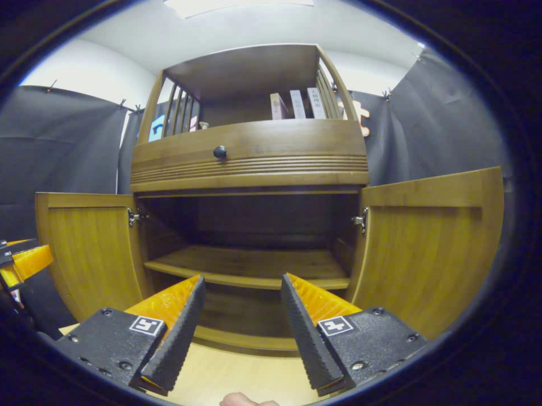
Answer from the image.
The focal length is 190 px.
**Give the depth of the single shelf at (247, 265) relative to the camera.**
469 mm

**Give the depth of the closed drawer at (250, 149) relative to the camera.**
342 mm

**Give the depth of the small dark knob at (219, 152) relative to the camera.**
330 mm

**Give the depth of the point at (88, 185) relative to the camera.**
619 mm

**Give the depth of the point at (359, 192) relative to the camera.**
331 mm

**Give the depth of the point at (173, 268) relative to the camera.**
398 mm

